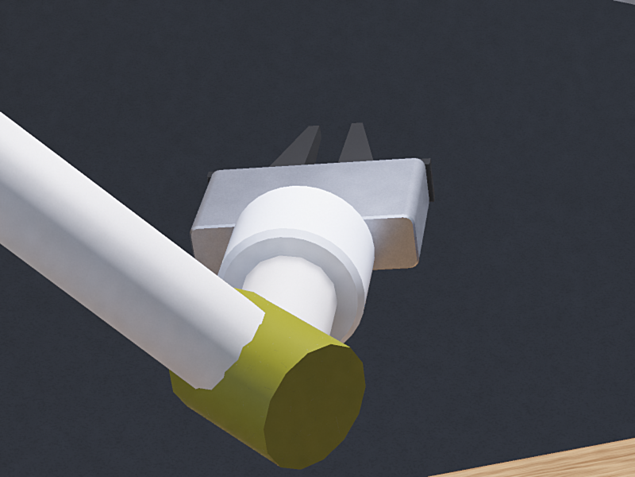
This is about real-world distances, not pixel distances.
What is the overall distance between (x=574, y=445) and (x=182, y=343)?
68.62 inches

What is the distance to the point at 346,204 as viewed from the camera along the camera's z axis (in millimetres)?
977

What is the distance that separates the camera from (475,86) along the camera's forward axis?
365.0 centimetres

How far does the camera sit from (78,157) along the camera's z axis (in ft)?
10.688

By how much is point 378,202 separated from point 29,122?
2.435 meters

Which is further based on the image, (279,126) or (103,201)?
(279,126)

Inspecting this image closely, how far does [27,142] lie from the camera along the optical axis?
2.825ft

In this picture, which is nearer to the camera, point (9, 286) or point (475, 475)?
point (475, 475)

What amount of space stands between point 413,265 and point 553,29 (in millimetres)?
3011

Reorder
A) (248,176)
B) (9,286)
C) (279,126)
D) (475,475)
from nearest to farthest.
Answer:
(248,176), (475,475), (9,286), (279,126)

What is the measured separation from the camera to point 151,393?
102.59 inches

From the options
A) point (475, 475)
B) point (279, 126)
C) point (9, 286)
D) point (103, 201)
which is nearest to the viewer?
point (103, 201)

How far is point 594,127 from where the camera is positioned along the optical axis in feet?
11.513

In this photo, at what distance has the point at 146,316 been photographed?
0.863 metres

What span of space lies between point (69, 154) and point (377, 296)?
64.8 centimetres

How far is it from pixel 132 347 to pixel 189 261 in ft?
6.066

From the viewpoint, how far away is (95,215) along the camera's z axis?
0.860 m

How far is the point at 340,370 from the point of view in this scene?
0.875 metres

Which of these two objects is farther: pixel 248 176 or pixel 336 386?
pixel 248 176

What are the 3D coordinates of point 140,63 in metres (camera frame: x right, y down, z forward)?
(-0.314, -0.310, 3.646)

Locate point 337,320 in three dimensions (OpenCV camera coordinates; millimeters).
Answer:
(9, 38, 956)

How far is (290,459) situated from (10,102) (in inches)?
103.97

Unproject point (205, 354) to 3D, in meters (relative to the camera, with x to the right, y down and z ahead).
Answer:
(-0.048, 0.049, 0.867)
